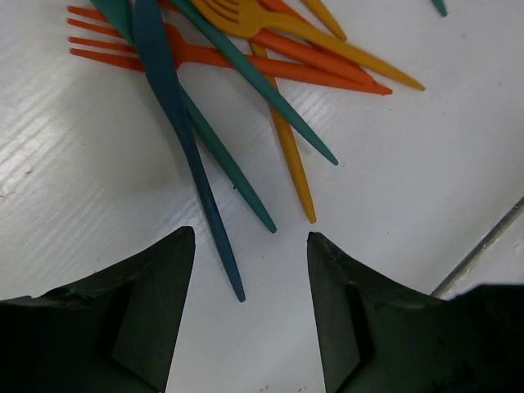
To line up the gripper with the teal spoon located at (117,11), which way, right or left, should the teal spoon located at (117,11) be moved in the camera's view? right
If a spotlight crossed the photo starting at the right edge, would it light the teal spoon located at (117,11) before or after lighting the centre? after
